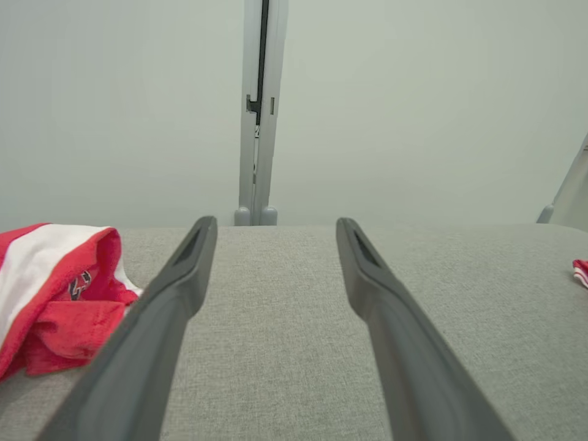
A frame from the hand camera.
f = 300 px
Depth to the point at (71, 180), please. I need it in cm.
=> 59.3 cm.
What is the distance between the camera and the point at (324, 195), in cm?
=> 78.0 cm.
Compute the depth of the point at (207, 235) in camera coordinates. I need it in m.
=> 0.092 m.
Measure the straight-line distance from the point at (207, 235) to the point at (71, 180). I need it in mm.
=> 680 mm.
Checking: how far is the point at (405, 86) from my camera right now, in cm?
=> 69.7 cm.
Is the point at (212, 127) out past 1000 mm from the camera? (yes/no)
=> No.
